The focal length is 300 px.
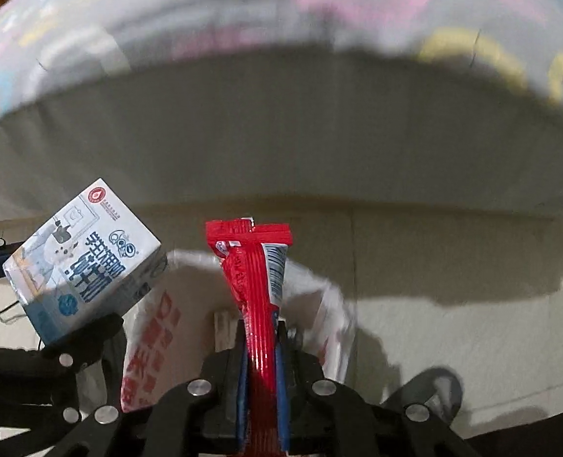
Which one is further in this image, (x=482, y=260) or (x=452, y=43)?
(x=482, y=260)

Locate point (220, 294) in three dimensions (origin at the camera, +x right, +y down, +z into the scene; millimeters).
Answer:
(-84, 90, 403)

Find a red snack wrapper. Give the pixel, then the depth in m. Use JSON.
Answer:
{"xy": [256, 325], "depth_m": 0.101}

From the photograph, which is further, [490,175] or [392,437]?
[490,175]

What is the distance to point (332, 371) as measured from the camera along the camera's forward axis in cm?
27.1

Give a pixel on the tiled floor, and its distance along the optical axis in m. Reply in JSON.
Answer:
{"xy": [481, 261], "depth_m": 0.516}

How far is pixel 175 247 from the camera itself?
56.8 centimetres

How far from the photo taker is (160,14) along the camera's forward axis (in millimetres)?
144

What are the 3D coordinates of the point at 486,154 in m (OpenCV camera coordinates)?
(0.191, -0.073, 0.227)

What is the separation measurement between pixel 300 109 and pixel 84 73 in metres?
0.16

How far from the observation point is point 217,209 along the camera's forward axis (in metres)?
0.59

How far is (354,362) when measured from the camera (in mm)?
470

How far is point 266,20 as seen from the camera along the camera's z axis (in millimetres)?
146

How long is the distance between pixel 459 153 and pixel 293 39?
182 mm

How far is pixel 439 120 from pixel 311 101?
0.10 m

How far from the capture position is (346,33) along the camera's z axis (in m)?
0.14

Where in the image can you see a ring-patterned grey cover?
(262, 17)

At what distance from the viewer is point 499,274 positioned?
504 mm

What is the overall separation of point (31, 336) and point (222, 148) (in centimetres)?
70.3

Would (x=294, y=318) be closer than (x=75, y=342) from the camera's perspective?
No
